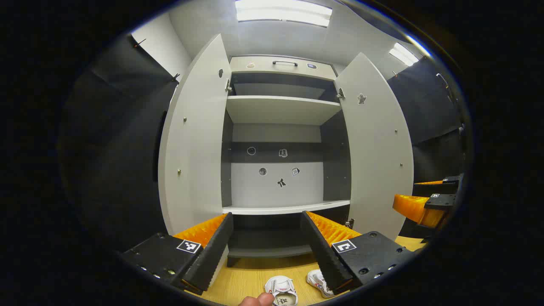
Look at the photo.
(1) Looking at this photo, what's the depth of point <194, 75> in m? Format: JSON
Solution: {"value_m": 0.185}
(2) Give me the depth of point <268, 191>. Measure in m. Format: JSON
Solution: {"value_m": 0.647}
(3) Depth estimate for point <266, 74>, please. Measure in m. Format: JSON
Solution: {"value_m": 0.503}
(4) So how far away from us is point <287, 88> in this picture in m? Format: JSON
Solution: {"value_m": 0.604}
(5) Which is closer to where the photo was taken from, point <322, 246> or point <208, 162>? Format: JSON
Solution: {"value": "point <322, 246>"}
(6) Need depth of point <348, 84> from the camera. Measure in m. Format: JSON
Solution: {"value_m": 0.408}
